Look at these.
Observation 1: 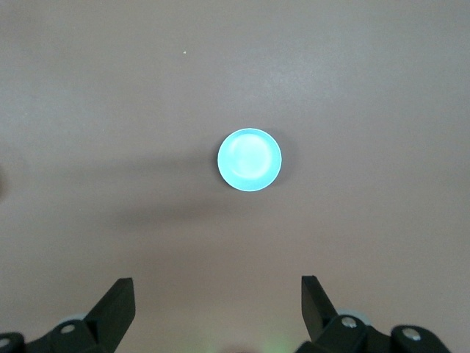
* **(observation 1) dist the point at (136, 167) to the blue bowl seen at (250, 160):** 233mm
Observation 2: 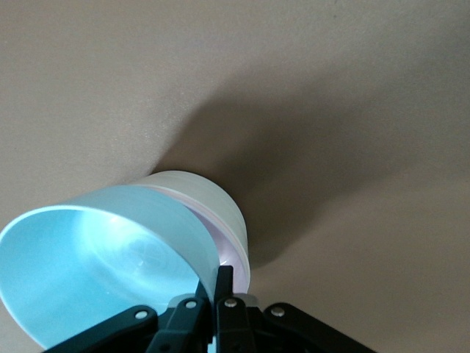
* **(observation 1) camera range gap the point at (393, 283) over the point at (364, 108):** 85mm
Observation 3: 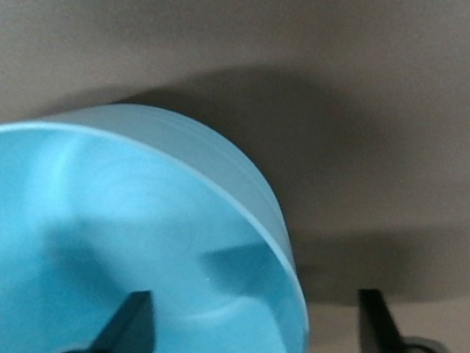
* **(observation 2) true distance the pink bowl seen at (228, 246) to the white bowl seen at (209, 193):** 36mm
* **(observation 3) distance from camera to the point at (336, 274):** 165mm
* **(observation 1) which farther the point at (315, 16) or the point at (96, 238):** the point at (96, 238)
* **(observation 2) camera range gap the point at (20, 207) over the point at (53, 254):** 113mm
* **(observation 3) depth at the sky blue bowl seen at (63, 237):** 177mm
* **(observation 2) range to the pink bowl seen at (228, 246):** 170mm
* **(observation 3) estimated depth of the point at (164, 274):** 180mm
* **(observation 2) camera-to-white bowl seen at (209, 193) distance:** 184mm
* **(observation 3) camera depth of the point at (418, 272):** 157mm
